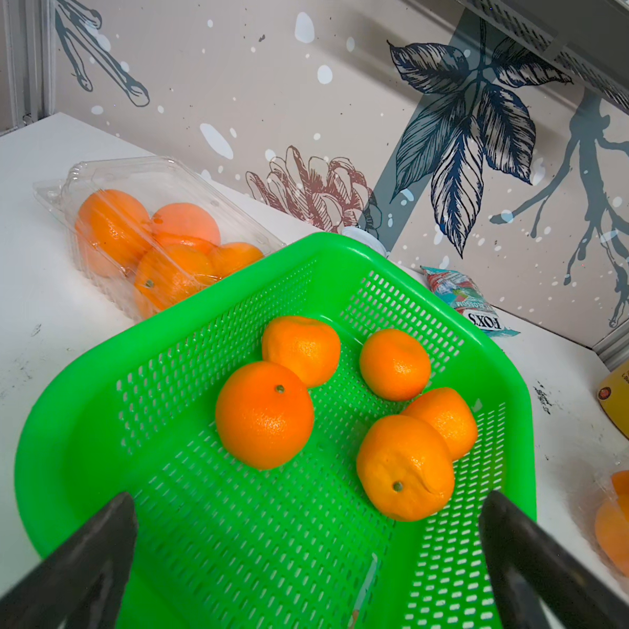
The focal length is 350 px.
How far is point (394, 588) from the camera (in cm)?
25.6
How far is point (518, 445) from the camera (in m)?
0.288
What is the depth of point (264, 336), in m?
0.322
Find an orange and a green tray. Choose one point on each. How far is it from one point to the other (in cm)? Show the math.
Orange: at (263, 402), depth ≈ 25.3 cm
Green tray: at (263, 549), depth ≈ 24.4 cm
Gap in the image plane ≈ 9.2 cm
Depth gap = 25.3 - 24.4 = 0.9 cm
Straight-line distance = √(gap in the image plane² + depth gap²) = √(9.2² + 0.9²) = 9.2 cm
